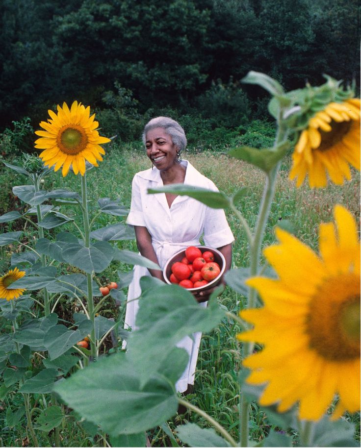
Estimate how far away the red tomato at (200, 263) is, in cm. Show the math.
Opposite edges: (192, 263), (206, 263)
Physical size ≈ 5.3 cm
Size in the image = 206 - 192 = 14 px
Focal length ≈ 440 px
Distance from the camera = focal length · physical size / size in the image = 440 · 5.3 / 14 = 166.6 cm
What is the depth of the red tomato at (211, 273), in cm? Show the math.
Opposite edges: (203, 278), (218, 264)
Physical size ≈ 7.6 cm
Size in the image = √((218 - 203)² + (278 - 264)²) = 21 px
Distance from the camera = focal length · physical size / size in the image = 440 · 7.6 / 21 = 159.2 cm
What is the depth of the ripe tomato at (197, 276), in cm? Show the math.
Opposite edges: (190, 279), (201, 274)
Physical size ≈ 4.4 cm
Size in the image = √((201 - 190)² + (279 - 274)²) = 12 px
Distance from the camera = focal length · physical size / size in the image = 440 · 4.4 / 12 = 161.3 cm
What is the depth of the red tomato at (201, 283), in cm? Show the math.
Opposite edges: (193, 285), (208, 282)
Physical size ≈ 5.4 cm
Size in the image = √((208 - 193)² + (285 - 282)²) = 15 px
Distance from the camera = focal length · physical size / size in the image = 440 · 5.4 / 15 = 158.4 cm
